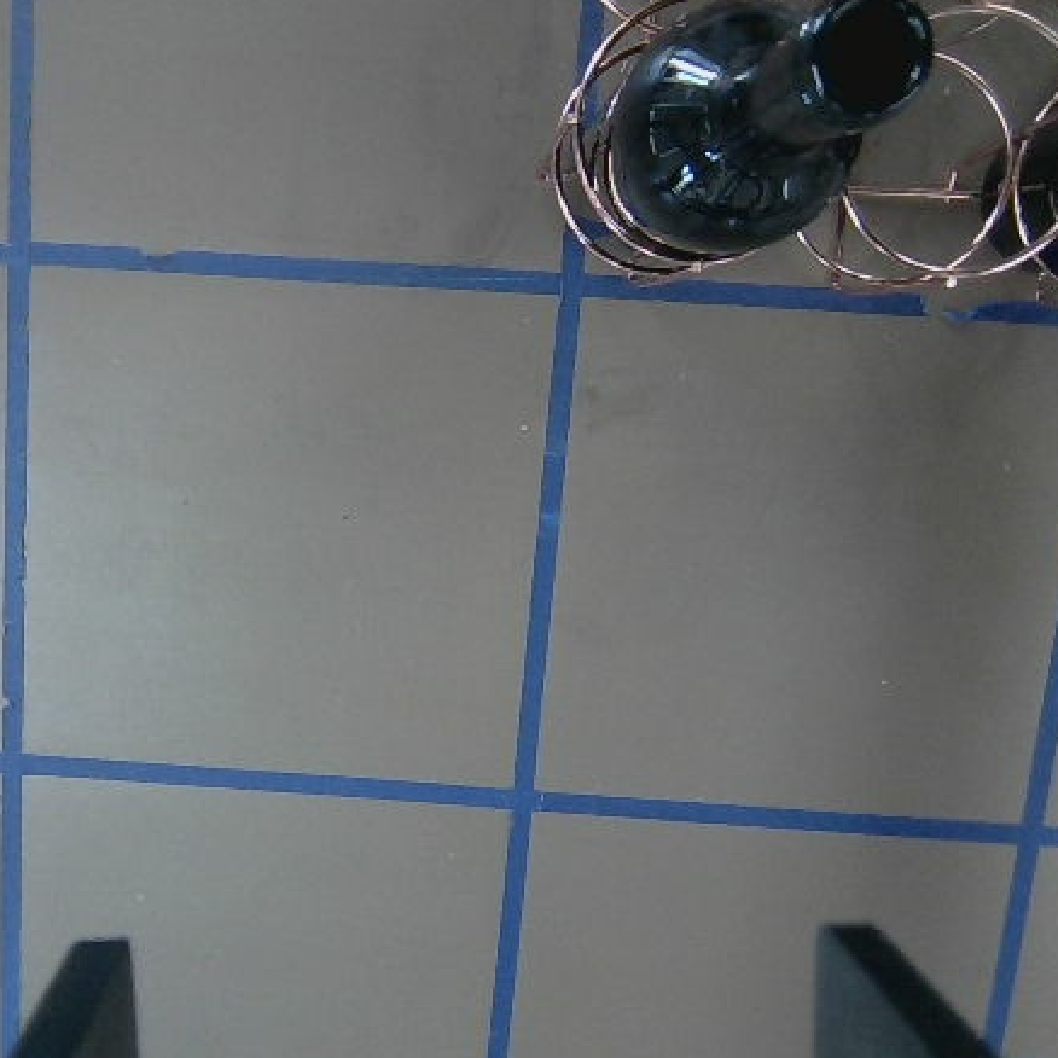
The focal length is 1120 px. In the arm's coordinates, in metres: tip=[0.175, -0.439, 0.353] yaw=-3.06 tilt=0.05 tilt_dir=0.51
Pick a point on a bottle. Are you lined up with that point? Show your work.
Bottle: at (742, 109)
Spot straight below the gripper: (450, 580)
Gap right in the image ≈ 0.074 m
Gap up in the image ≈ 0.152 m
Image right, in the arm's axes = (cos(yaw), sin(yaw)) = (cos(-3.06), sin(-3.06)) = (-0.997, -0.082)
Image up, in the arm's axes = (-sin(yaw), cos(yaw)) = (0.082, -0.997)
Move = gap right × image right + gap up × image up = 0.074 × (-0.997, -0.082) + 0.152 × (0.082, -0.997) = (-0.061, -0.158) m
Goal = tip + move = (0.175, -0.439) + (-0.061, -0.158) = (0.114, -0.597) m
Distance to move = √((-0.061)² + (-0.158)²) = 0.169 m
Lined up (within 0.02 m)? 0.169 ≥ 0.02, so no
